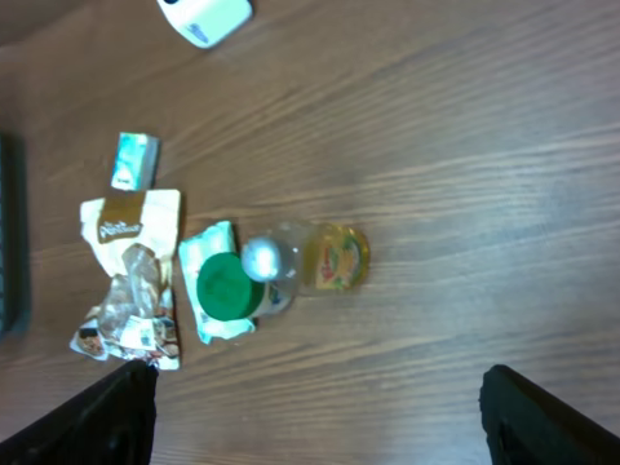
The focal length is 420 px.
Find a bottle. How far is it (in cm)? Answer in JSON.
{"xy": [308, 257], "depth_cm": 31.5}
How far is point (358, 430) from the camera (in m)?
0.415
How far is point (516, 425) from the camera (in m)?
0.081
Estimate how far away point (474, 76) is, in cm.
38.9
